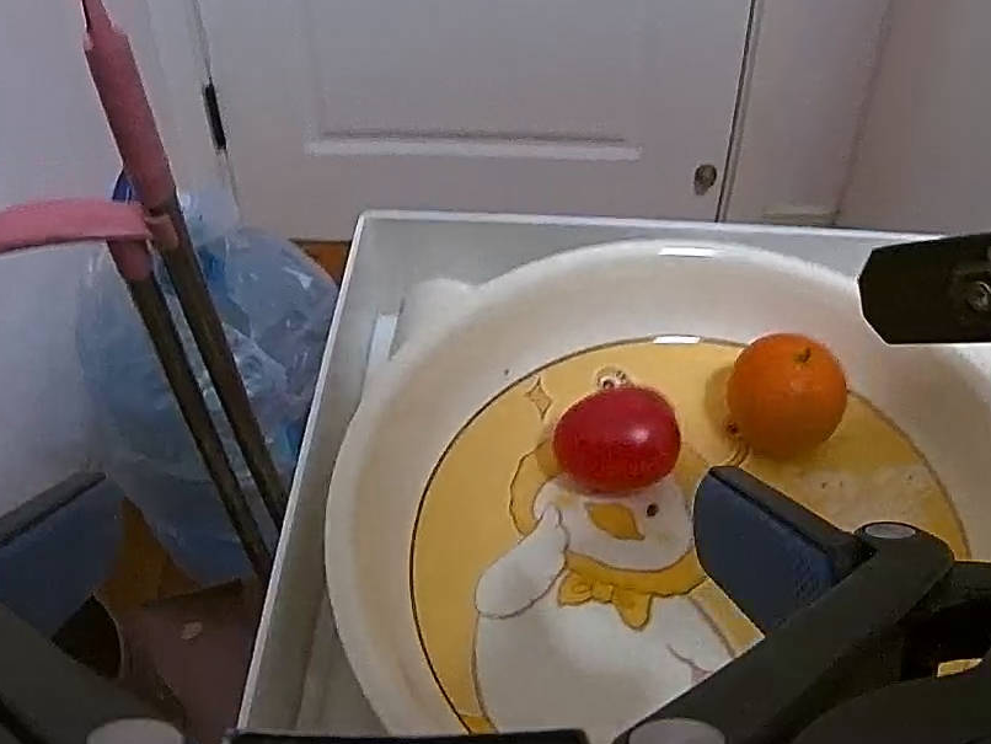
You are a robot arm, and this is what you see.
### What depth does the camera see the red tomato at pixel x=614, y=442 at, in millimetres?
The depth of the red tomato at pixel x=614, y=442 is 238 millimetres.

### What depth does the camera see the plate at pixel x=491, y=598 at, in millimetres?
The depth of the plate at pixel x=491, y=598 is 230 millimetres.

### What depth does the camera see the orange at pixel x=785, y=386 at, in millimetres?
The depth of the orange at pixel x=785, y=386 is 243 millimetres.

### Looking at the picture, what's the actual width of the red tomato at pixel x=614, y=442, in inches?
For the red tomato at pixel x=614, y=442, the width is 1.4 inches.

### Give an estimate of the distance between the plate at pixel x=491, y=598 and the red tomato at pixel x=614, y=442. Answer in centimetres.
The red tomato at pixel x=614, y=442 lies at a distance from the plate at pixel x=491, y=598 of about 5.3 centimetres.

